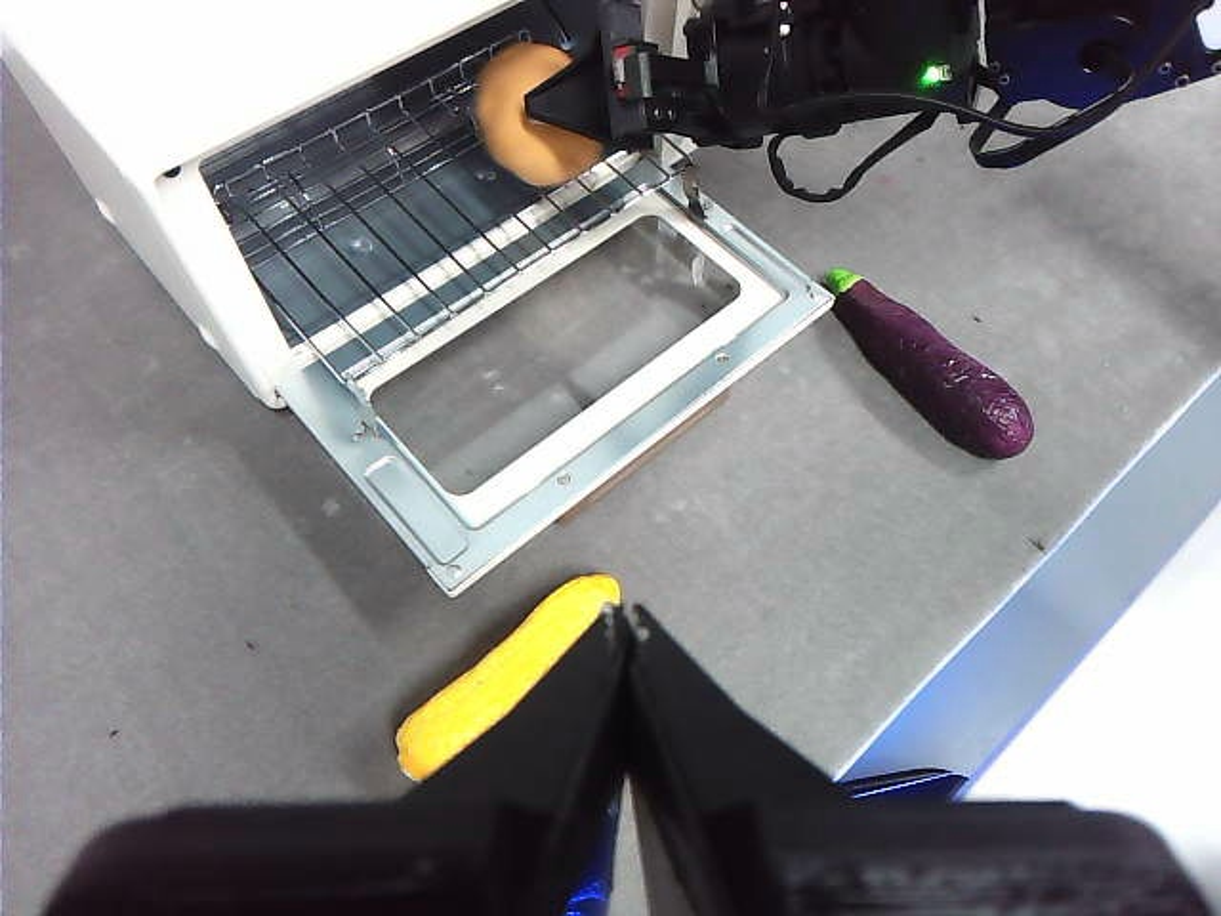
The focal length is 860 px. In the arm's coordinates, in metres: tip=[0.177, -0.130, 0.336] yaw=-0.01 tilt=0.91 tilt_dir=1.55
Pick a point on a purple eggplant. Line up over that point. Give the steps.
Purple eggplant: pixel (956, 392)
Going straight down, the gripper lands at: (619, 899)
Offset right in the image: about 0.197 m
Offset up in the image: about 0.261 m
Image right, in the arm's axes = (cos(yaw), sin(yaw)) = (cos(-0.01), sin(-0.01)) = (1.000, -0.010)
Image up, in the arm's axes = (-sin(yaw), cos(yaw)) = (0.010, 1.000)
Move = offset right * image right + offset up * image up = 0.197 * (1.000, -0.010) + 0.261 * (0.010, 1.000) = (0.200, 0.259) m
Goal = tip + move = (0.177, -0.130) + (0.200, 0.259) = (0.377, 0.129) m
Length of the move = sqrt(0.200^2 + 0.259^2) = 0.327 m
Lined up before moving (within 0.02 m)? 0.327 >= 0.02, so no
